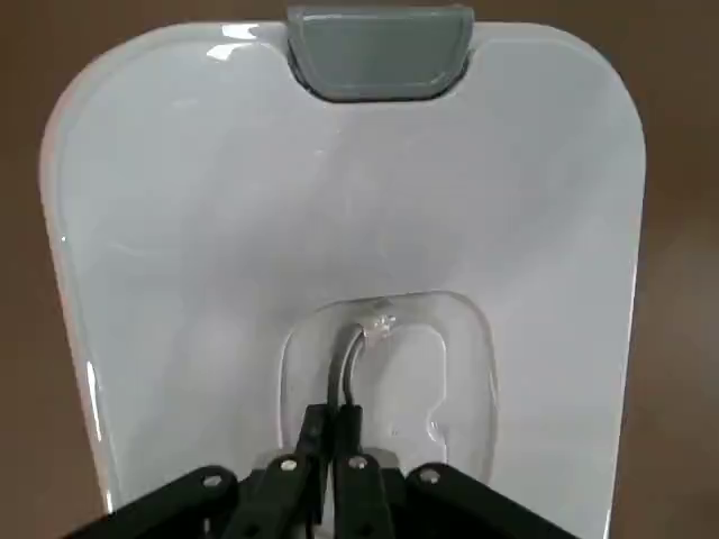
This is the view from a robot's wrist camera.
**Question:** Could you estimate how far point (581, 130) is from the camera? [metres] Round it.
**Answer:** 0.18 m

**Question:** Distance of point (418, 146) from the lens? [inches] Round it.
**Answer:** 7 in

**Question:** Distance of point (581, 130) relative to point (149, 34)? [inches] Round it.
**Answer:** 7 in

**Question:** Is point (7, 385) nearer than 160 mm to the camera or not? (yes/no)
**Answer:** no

